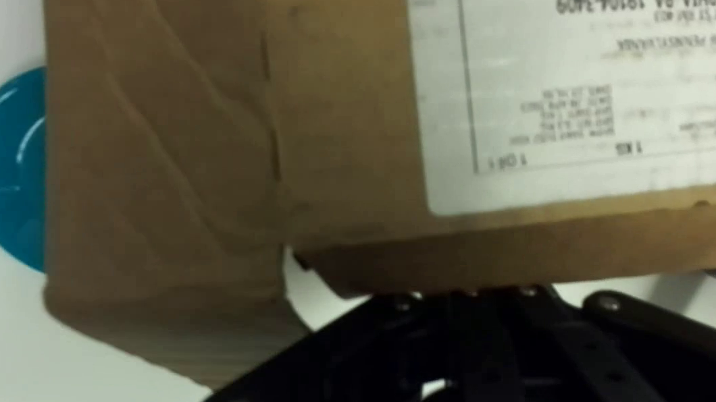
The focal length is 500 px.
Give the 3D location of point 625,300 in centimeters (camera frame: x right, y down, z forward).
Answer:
(6.5, 2.4, 11.8)

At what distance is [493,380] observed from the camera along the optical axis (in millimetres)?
86

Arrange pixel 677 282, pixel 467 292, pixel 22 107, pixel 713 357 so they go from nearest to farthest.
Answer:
pixel 713 357 < pixel 467 292 < pixel 22 107 < pixel 677 282

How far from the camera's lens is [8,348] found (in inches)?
9.72

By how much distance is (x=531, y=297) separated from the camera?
12.3 cm

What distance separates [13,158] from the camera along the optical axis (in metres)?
0.22

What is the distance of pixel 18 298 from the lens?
24.3 cm

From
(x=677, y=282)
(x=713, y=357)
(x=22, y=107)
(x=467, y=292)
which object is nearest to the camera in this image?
(x=713, y=357)

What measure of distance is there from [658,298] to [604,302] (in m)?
0.19

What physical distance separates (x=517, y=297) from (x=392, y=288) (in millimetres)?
34

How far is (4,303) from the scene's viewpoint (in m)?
0.24

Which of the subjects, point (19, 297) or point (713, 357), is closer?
point (713, 357)

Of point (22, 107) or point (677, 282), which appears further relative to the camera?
point (677, 282)

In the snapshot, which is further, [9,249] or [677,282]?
[677,282]

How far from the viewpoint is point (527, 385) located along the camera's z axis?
0.306 feet

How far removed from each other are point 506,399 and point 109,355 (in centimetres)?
23.2

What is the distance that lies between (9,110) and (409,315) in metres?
0.20

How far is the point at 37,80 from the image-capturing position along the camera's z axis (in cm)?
21.9

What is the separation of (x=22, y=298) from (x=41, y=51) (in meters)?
0.12

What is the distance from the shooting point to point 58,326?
247 millimetres

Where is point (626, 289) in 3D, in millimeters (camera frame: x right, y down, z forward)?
(149, 49, 270)

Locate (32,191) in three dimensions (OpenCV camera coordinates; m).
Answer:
(-0.145, -0.004, 0.227)

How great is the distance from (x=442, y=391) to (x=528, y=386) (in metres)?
0.02
